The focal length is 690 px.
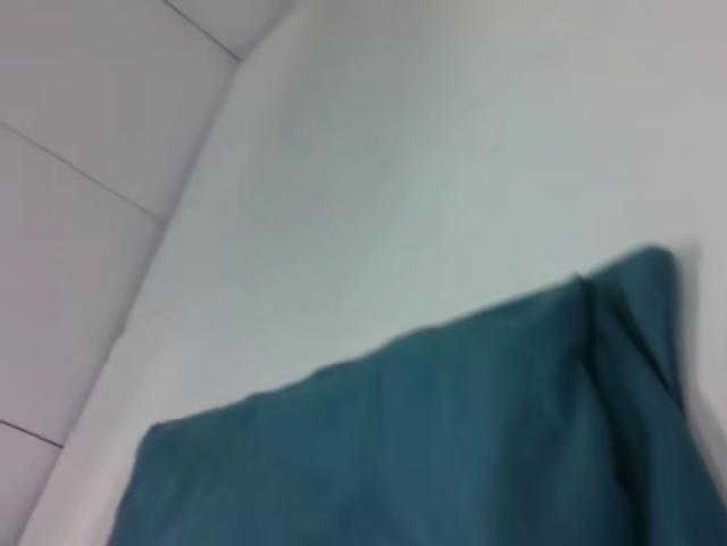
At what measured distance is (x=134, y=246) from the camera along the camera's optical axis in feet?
3.500

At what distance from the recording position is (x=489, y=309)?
38.0 cm

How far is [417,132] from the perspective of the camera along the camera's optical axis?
58.4cm

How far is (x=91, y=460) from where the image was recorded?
2.664ft

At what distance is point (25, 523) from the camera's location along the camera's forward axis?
87.5cm

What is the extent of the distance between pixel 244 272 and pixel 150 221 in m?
0.425

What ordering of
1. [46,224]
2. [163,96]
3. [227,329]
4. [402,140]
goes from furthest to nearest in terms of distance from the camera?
[163,96]
[46,224]
[227,329]
[402,140]

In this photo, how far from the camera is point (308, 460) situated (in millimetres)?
448

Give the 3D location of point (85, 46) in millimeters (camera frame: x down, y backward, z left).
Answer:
(-357, -1079, 441)

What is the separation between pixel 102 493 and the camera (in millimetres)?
724

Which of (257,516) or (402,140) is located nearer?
(257,516)

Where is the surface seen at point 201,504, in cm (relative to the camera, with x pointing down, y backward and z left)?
(17.3, -52.7, 12.8)

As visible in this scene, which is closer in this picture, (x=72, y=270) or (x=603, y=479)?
(x=603, y=479)

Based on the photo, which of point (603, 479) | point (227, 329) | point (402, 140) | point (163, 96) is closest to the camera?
point (603, 479)

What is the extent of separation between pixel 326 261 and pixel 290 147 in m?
0.285

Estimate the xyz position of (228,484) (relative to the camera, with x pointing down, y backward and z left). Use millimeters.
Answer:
(154, -514, 105)

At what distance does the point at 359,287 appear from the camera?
0.524 m

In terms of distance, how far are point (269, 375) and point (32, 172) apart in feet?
2.041

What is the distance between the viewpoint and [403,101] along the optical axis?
0.640 metres

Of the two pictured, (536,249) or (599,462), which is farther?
(536,249)

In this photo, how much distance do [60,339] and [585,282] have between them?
2.731 feet

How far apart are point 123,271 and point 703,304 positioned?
911 millimetres

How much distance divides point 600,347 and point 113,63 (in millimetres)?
1023
